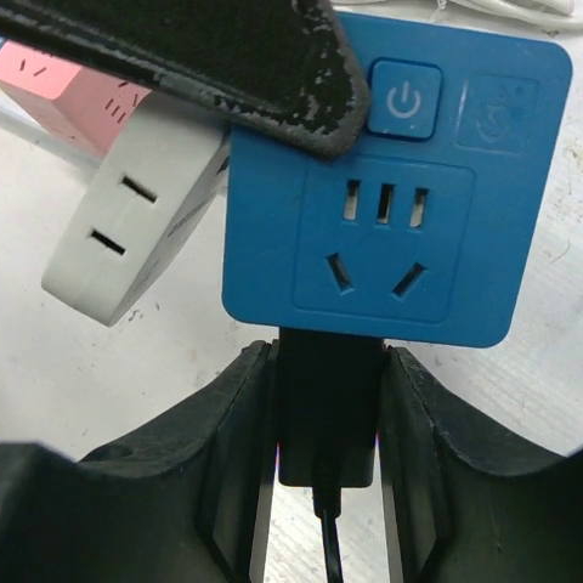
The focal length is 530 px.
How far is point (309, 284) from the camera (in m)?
0.100
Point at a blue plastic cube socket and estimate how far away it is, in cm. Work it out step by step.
Position in the image: (379, 236)
Endpoints: (233, 159), (541, 200)
Apparent size = sqrt((541 - 233)**2 + (200 - 159)**2) = 311 px
Actual size ~ 5.6 cm
Depth = focal length * actual size / apparent size = 530 * 5.6 / 311 = 9.5 cm
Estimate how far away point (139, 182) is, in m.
0.099
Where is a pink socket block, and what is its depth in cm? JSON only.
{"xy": [79, 102], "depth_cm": 28.3}
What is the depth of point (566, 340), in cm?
27.5
